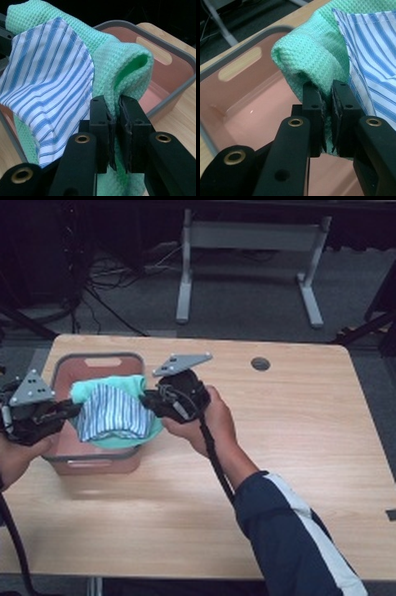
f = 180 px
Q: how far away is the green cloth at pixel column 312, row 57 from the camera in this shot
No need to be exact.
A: About 10 cm from the camera.
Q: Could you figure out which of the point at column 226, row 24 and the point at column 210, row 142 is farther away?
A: The point at column 226, row 24 is deeper.
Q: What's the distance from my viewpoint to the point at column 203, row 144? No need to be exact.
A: The point at column 203, row 144 sits about 31 cm away.
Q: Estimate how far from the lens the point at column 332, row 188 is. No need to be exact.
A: Roughly 22 cm from the viewpoint.
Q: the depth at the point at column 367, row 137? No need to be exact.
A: I'd say 6 cm.
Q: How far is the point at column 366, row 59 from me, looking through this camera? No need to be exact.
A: Roughly 13 cm from the viewpoint.
